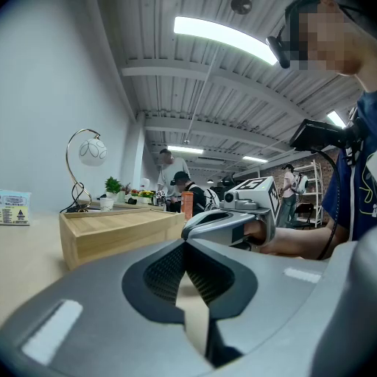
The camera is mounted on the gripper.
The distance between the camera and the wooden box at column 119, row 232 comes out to 0.14 m.
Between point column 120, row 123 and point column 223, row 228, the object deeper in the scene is point column 120, row 123.
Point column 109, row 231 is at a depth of 0.13 m.
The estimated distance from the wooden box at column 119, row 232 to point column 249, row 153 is 4.72 m.
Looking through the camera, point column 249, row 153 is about 3.92 m away.
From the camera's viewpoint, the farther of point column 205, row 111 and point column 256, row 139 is point column 256, row 139.
